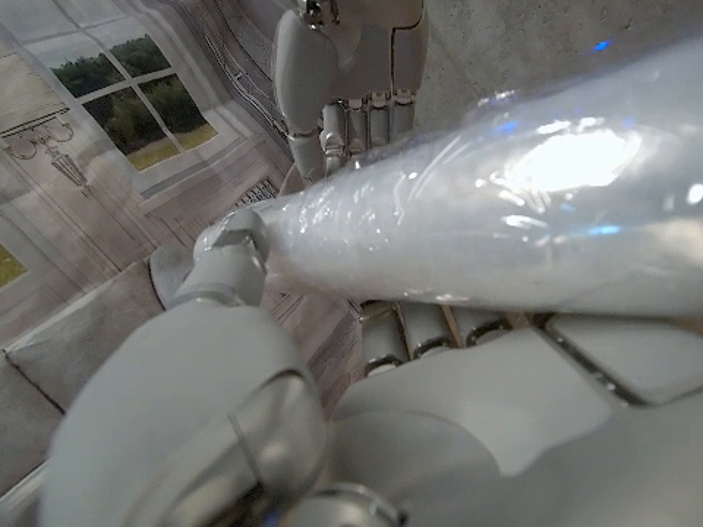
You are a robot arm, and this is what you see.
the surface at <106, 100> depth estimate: 22.9 in
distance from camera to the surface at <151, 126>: 24.1 in
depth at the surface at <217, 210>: 24.8 in
